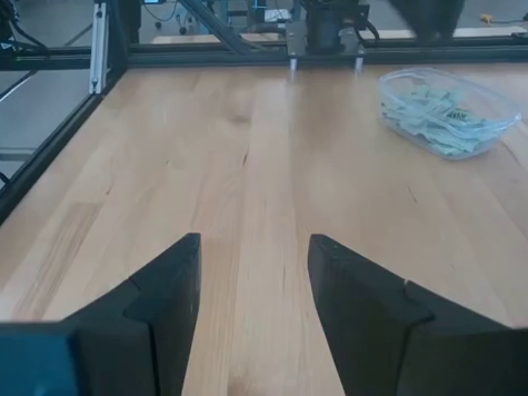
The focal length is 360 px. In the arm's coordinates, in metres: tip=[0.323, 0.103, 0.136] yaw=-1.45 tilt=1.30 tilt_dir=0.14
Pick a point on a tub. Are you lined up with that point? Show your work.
Tub: at (448, 110)
Where the gripper would land if lowered straight down: below the image
Gap right in the image ≈ 0.238 m
Gap up in the image ≈ 0.303 m
Image right, in the arm's axes = (cos(yaw), sin(yaw)) = (cos(-1.45), sin(-1.45)) = (0.121, -0.993)
Image up, in the arm's axes = (-sin(yaw), cos(yaw)) = (0.993, 0.121)
Move = gap right × image right + gap up × image up = 0.238 × (0.121, -0.993) + 0.303 × (0.993, 0.121) = (0.330, -0.200) m
Goal = tip + move = (0.323, 0.103) + (0.330, -0.200) = (0.653, -0.097) m
Distance to move = √(0.330² + (-0.200)²) = 0.386 m
Lined up (within 0.02 m)? 0.386 ≥ 0.02, so no
